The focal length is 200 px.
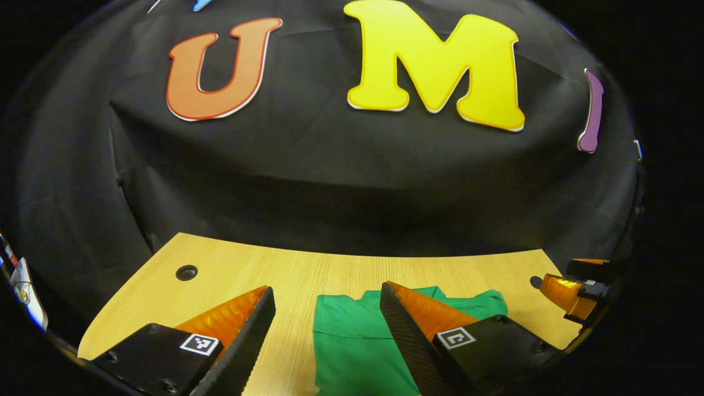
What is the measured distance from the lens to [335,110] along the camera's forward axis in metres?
0.319

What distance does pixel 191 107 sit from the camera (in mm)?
274

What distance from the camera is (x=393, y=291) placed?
0.401ft

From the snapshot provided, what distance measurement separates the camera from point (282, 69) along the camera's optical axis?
0.890ft

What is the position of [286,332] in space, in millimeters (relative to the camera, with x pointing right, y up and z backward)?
(-93, -225, -219)

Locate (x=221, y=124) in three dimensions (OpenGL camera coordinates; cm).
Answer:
(-25.0, 17.1, -30.6)

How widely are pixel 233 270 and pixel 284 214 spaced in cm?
17.6

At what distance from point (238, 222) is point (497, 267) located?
2.061 ft

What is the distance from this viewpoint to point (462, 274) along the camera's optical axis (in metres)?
0.343

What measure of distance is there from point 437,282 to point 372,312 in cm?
15.1

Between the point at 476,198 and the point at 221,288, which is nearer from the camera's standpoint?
the point at 221,288

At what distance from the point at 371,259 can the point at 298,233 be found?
17.5 centimetres

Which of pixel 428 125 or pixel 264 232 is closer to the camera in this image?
pixel 428 125

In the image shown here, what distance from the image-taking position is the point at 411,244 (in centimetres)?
45.2

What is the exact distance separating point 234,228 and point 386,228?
361 millimetres

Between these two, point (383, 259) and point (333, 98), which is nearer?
point (333, 98)

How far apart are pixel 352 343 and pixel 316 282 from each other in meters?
0.152

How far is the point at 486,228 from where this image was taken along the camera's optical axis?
439 millimetres

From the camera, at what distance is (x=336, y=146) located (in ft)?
1.145

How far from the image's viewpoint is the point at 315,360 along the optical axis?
17.8cm

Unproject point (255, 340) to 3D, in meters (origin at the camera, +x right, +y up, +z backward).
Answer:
(-0.051, -0.087, -0.071)
